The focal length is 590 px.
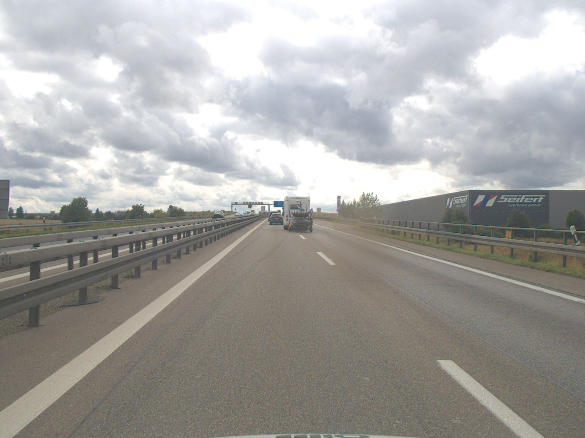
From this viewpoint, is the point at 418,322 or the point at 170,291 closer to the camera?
the point at 418,322

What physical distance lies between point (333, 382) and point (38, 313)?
14.8 ft

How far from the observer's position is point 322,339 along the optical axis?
23.7ft

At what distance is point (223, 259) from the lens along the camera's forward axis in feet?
63.3

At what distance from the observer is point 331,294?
447 inches

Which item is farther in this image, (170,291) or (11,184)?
(11,184)

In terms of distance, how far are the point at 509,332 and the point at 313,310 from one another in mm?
2992

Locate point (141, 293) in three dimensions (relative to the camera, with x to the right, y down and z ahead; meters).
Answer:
(-2.86, 1.35, 11.20)

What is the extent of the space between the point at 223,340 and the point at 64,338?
6.37 feet

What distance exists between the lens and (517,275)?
15.6m

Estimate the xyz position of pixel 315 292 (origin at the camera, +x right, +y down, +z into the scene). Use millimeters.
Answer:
(448, 1369, 11446)

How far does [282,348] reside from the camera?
22.1 feet

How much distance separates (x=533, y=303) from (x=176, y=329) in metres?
6.32

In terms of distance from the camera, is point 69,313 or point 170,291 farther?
point 170,291

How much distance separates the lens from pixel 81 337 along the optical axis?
7.29 meters

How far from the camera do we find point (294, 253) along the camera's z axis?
22205 mm

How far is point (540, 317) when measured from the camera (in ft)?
29.6

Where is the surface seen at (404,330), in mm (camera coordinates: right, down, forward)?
(1486, 1406, 7830)

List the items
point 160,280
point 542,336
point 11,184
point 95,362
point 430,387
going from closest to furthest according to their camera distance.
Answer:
point 430,387 < point 95,362 < point 542,336 < point 160,280 < point 11,184

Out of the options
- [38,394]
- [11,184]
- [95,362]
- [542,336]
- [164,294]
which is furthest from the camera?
[11,184]

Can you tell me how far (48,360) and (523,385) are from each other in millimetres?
4685

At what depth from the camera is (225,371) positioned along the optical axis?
577 cm

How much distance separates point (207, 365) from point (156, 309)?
12.0 ft
